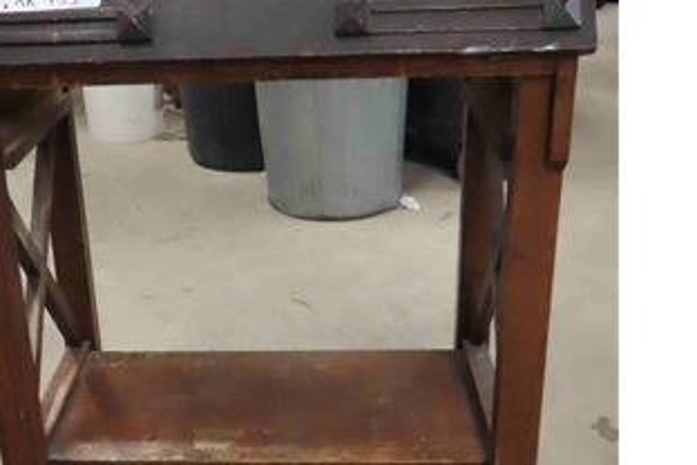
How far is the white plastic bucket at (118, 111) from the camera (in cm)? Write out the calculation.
Edge pixels: (84, 114), (163, 114)
True span: about 30.5 cm
Apparent span = 163 - 84 = 79 px
Focal length: about 950 px
Depth = focal length * true span / apparent span = 950 * 30.5 / 79 = 366.8 cm
